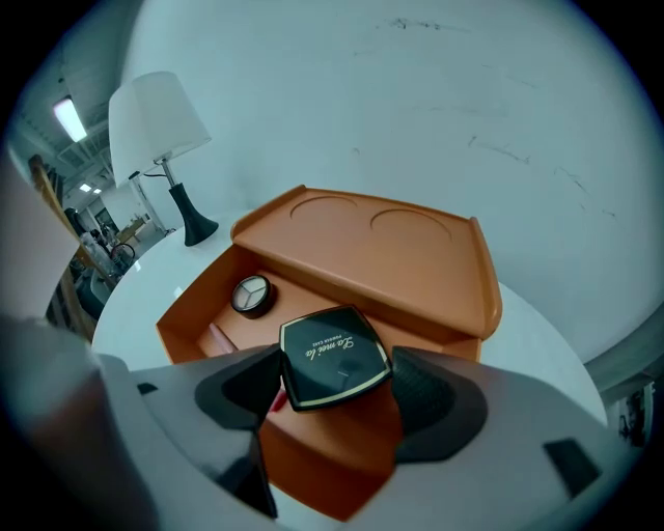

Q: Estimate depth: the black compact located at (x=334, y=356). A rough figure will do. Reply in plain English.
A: It's 8 centimetres away.
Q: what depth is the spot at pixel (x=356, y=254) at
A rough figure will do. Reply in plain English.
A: It's 13 centimetres away.
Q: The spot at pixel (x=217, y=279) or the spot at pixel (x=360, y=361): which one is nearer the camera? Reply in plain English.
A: The spot at pixel (x=360, y=361) is in front.
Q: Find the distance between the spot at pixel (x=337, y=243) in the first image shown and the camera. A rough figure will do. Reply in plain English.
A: About 14 centimetres.
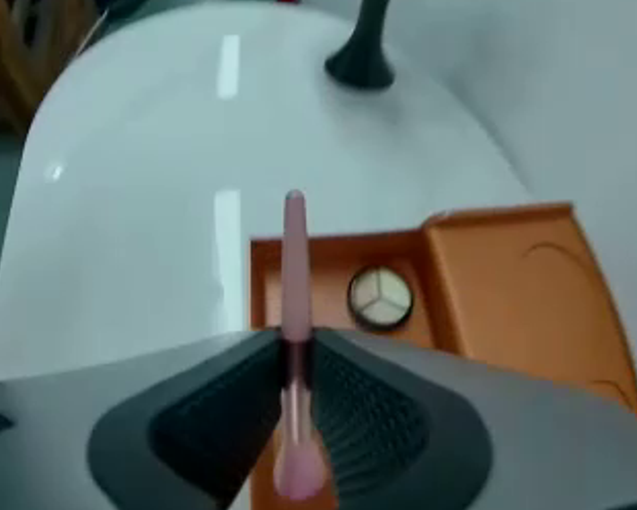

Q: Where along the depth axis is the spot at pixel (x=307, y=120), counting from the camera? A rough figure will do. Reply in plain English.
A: It's roughly 33 centimetres from the lens.
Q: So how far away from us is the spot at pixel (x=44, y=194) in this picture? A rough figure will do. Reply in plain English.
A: 25 centimetres from the camera.
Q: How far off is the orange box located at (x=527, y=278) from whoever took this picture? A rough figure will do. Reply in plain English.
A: Roughly 20 centimetres from the viewpoint.
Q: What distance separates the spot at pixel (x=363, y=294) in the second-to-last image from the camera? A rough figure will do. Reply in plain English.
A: Its depth is about 11 centimetres.
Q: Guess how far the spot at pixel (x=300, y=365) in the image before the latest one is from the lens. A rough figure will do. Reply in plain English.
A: 8 centimetres, roughly.
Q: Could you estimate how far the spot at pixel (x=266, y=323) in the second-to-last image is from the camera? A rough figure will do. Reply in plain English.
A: That's 16 centimetres.
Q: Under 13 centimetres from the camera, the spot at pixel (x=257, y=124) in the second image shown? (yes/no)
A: No.
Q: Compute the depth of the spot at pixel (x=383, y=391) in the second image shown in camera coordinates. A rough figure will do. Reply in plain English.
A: 8 centimetres or so.
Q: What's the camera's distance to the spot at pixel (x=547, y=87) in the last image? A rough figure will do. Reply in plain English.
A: It's about 26 centimetres away.
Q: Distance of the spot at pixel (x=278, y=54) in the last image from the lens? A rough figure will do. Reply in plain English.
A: Depth: 38 centimetres.
